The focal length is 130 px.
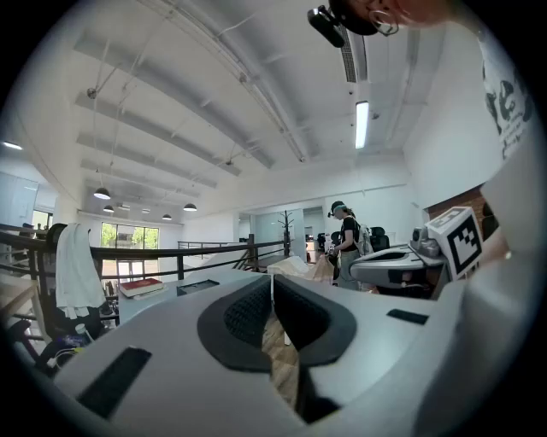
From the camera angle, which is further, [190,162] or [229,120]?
[190,162]

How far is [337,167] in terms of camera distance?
352.6 centimetres

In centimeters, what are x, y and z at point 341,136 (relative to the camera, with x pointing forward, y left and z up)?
(286.8, -181.8, 210.6)

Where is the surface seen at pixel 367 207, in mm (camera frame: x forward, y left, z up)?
(3010, -2528, 200)

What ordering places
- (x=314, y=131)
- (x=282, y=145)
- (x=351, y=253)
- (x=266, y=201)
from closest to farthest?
(x=351, y=253) → (x=314, y=131) → (x=282, y=145) → (x=266, y=201)

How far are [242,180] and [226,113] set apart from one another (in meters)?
3.049

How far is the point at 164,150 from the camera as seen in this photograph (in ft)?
10.117

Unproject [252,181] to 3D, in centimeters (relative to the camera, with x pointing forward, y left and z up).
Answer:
(500.7, 80.8, 135.6)

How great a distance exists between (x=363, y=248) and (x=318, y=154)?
335.3 centimetres

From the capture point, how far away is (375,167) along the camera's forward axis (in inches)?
116.41

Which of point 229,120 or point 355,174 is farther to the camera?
point 355,174

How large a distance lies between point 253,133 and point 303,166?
1928 mm

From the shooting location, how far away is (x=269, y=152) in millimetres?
3873

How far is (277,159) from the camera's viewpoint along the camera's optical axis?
4274mm

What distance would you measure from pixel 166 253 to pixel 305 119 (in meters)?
3.435

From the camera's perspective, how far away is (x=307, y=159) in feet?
12.323

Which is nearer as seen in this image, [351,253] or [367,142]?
[351,253]

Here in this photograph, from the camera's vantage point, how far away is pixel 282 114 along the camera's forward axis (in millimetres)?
2153

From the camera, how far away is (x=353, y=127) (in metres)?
2.515

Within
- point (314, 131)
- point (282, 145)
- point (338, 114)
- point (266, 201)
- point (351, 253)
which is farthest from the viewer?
point (266, 201)

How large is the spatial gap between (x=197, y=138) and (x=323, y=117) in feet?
10.929

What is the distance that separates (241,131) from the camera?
2911 mm

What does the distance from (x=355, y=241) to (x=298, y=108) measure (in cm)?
271.5
